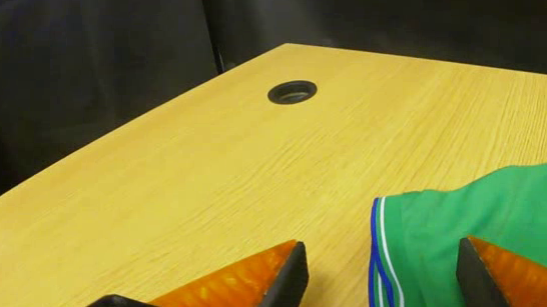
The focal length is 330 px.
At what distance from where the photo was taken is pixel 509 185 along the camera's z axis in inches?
6.14

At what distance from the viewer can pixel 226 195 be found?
233 millimetres

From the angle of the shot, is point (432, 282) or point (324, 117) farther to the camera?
point (324, 117)

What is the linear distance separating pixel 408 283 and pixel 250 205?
115mm

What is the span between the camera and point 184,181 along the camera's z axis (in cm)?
25.7

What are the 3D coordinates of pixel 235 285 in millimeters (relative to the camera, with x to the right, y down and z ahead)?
(-19, 61, 121)

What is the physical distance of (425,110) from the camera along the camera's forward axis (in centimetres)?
25.1

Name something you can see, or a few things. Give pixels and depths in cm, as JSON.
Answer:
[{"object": "wooden table", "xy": [167, 191], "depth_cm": 25.1}]

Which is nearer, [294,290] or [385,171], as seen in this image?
[294,290]

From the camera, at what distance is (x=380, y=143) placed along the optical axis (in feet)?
0.772

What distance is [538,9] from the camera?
24.0cm

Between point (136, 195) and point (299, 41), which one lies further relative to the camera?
point (299, 41)

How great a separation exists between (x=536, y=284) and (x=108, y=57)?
2.353 feet

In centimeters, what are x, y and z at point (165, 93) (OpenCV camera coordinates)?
(-25.4, -13.7, 70.7)

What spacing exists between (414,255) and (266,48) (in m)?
0.539

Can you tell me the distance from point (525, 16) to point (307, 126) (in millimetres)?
302

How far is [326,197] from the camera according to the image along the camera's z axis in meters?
0.207

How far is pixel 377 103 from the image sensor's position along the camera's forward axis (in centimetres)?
28.3
